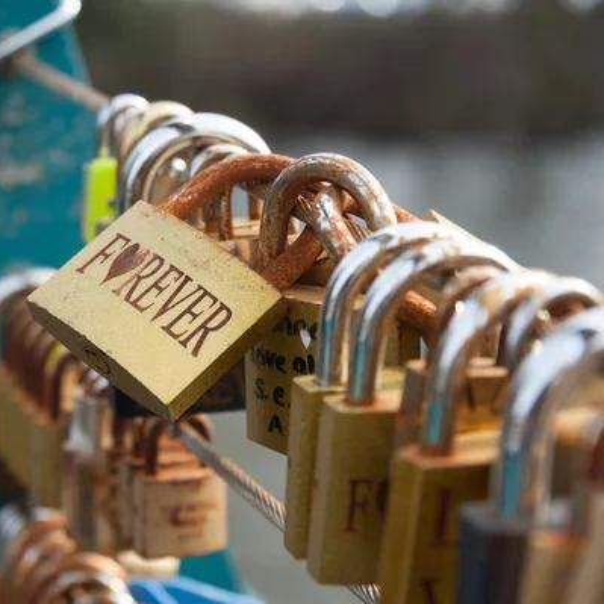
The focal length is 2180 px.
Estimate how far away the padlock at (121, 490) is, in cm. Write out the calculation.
Opposite edges: (125, 418), (120, 550)
Physical size ≈ 3.6 cm
Size in the image = √((125 - 120)² + (550 - 418)²) = 132 px
Depth = focal length × physical size / size in the image = 2180 × 3.6 / 132 = 59.5 cm
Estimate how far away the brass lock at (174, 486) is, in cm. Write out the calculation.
Opposite edges: (186, 417), (186, 557)
Physical size ≈ 3.6 cm
Size in the image = 557 - 417 = 140 px
Depth = focal length × physical size / size in the image = 2180 × 3.6 / 140 = 56.1 cm
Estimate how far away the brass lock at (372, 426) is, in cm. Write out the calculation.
Opposite edges: (464, 235), (311, 575)
Physical size ≈ 7.1 cm
Size in the image = √((464 - 311)² + (575 - 235)²) = 373 px
Depth = focal length × physical size / size in the image = 2180 × 7.1 / 373 = 41.5 cm
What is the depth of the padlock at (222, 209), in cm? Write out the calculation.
Opposite edges: (223, 142), (243, 259)
Physical size ≈ 2.7 cm
Size in the image = √((243 - 223)² + (259 - 142)²) = 119 px
Depth = focal length × physical size / size in the image = 2180 × 2.7 / 119 = 49.5 cm
